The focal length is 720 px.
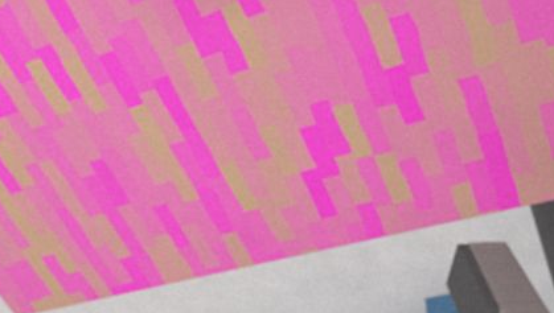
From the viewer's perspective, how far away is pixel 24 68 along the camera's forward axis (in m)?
0.478

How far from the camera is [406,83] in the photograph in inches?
18.03

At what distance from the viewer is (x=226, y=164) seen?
0.508 m

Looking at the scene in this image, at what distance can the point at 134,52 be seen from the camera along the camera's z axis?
46.3 centimetres

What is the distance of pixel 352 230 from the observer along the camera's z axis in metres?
0.531

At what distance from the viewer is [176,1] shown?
440mm

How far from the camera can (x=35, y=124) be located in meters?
0.506

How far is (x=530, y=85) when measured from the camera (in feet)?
1.479

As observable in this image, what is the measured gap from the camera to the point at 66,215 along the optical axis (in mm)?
553
